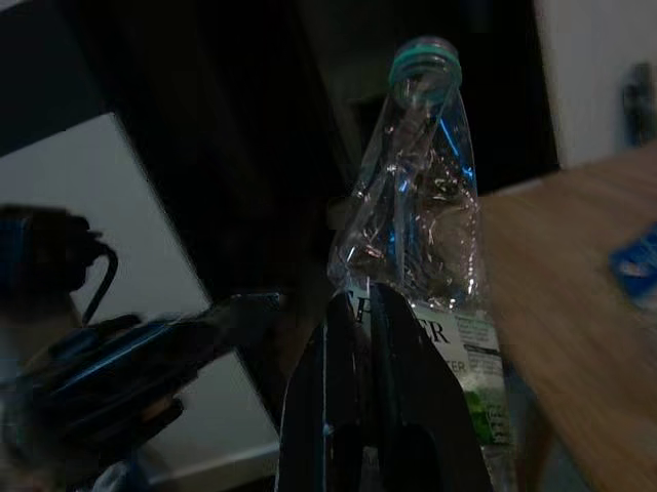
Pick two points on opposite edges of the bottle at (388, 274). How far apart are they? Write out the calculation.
Real span ≈ 4.6 cm
Endpoints: (334, 282), (481, 262)
Apparent span = √((481 − 334)² + (282 − 262)²) = 148 px
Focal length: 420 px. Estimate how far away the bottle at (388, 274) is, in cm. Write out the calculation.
Distance from the camera = focal length × real span / apparent span = 420 × 4.6 / 148 = 13.1 cm
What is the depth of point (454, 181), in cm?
13.2
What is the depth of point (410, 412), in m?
0.066
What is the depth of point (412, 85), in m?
0.133
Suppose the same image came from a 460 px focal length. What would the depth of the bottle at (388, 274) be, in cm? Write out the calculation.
Distance from the camera = focal length × real span / apparent span = 460 × 4.6 / 148 = 14.3 cm
